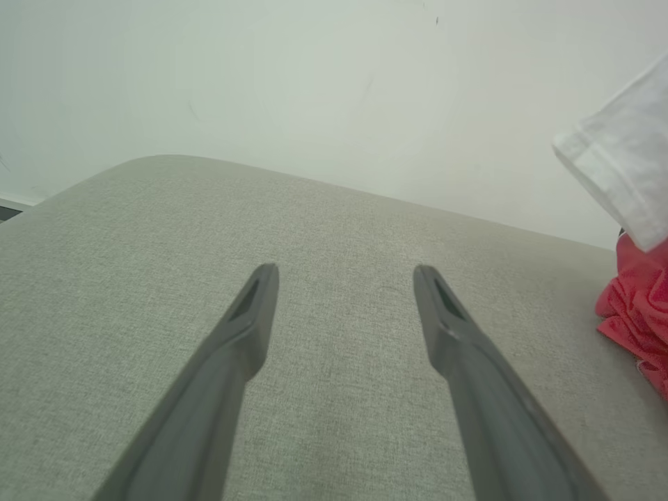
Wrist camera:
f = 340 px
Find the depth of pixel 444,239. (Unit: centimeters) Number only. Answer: 38.6
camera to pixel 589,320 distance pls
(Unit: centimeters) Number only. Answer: 30.5
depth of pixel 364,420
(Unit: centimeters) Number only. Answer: 19.7
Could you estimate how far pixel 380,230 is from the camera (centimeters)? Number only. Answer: 37.4
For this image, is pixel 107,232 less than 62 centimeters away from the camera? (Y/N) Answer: Y.
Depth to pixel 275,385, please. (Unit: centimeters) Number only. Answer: 20.4
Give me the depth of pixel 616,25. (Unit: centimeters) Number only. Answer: 51.7
